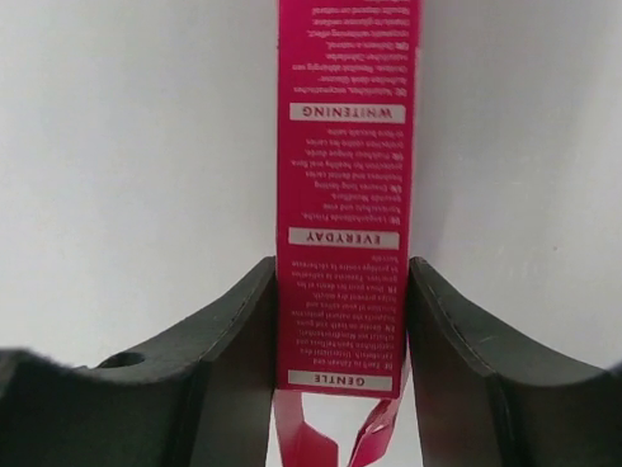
The z-distance from the camera to the pink carton at 343,95 is 11.9 cm.
The point at 528,282 lies at roughly 17.1 cm from the camera.
By my estimate, the point at 441,291 is 11.2 cm from the camera.
Out of the point at 394,136 and the point at 199,33, closest to the camera is the point at 394,136.
When the point at 43,170 and the point at 302,449 are compared by camera distance, the farther is the point at 43,170.
Measured from the camera, the point at 263,221 is 18.2 cm away.
